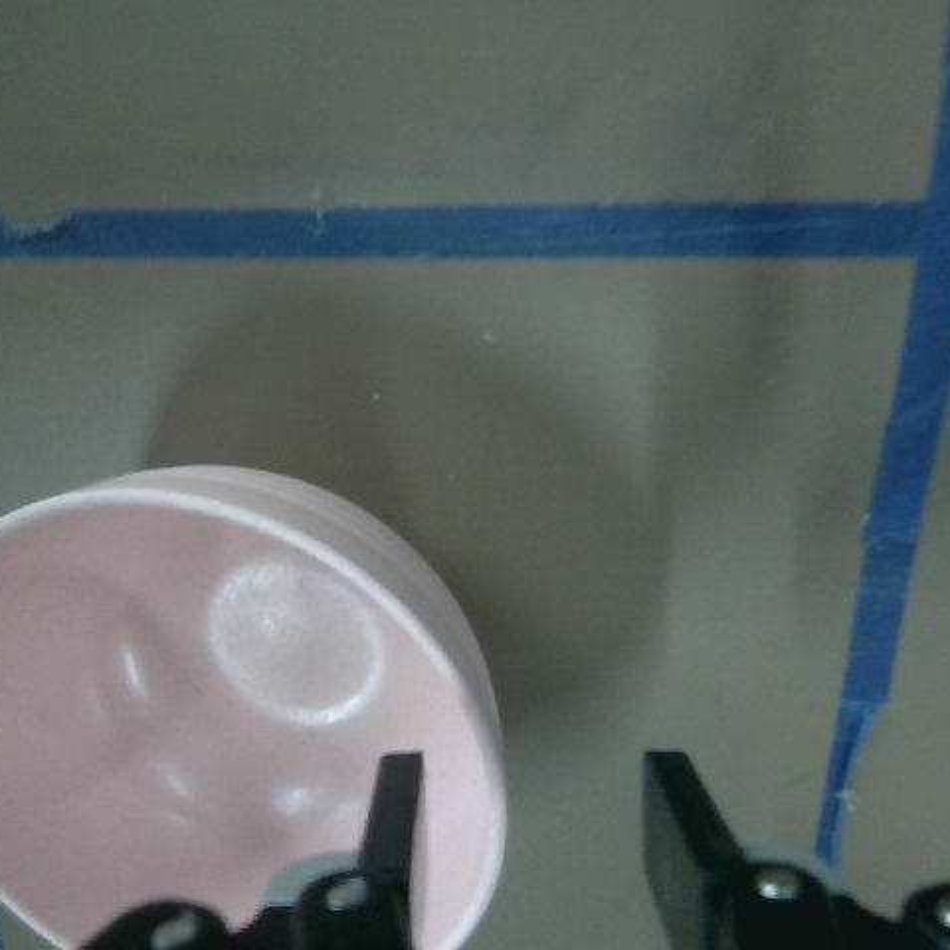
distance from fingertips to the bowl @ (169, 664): 11 centimetres
